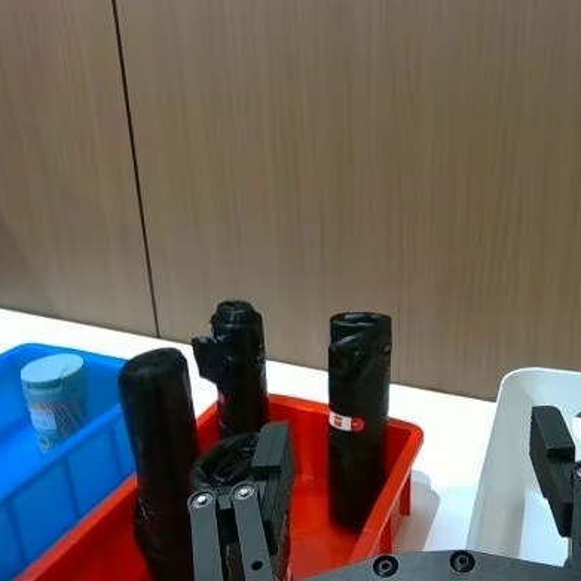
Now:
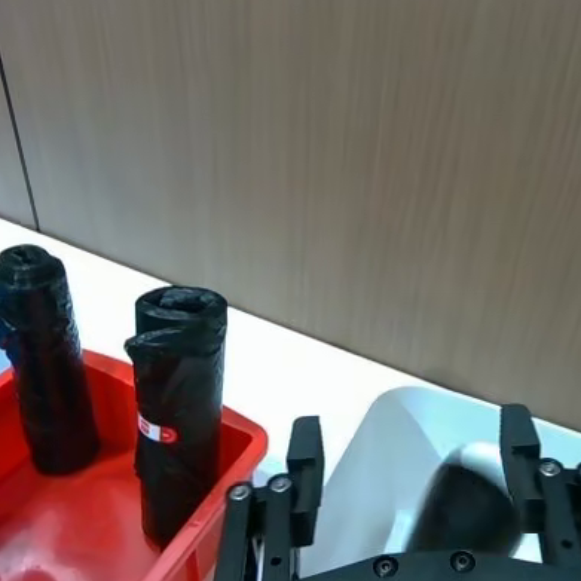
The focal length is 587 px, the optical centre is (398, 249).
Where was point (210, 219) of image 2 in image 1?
[318, 297]
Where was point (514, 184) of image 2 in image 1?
[566, 221]
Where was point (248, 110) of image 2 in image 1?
[351, 202]
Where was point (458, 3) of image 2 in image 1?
[508, 100]
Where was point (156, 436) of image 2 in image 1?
[348, 426]
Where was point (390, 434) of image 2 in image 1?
[516, 412]
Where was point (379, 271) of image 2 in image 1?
[466, 313]
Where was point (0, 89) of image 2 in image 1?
[137, 221]
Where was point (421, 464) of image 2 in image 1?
hidden
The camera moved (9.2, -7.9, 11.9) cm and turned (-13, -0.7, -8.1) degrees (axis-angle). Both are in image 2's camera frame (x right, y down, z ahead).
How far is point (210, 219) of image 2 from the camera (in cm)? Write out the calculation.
Same point in image 1: (318, 297)
Lens distortion: small
Corrected for the turn = (318, 297) rotated by (13, 0.7, 8.1) degrees = (328, 152)
Disparity in x = 328 - 210 = 118 px
Pixels from centre = 328 - 398 = -70 px
Depth = (focal length * move right - pixels from centre * move ahead) / disparity = (587 * 9.2 - (-70) * 11.9) / 118 = (5400.4 - (-833)) / 118 = 6233.4 / 118 = 52.8 cm
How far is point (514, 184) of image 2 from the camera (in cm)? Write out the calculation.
Same point in image 1: (566, 221)
Lens distortion: small
Corrected for the turn = (566, 221) rotated by (13, 0.7, 8.1) degrees = (591, 110)
Disparity in x = 591 - 514 = 77 px
Pixels from centre = 591 - 398 = 193 px
Depth = (focal length * move right - pixels from centre * move ahead) / disparity = (587 * 9.2 - 193 * 11.9) / 77 = (5400.4 - 2296.7) / 77 = 3103.7 / 77 = 40.3 cm
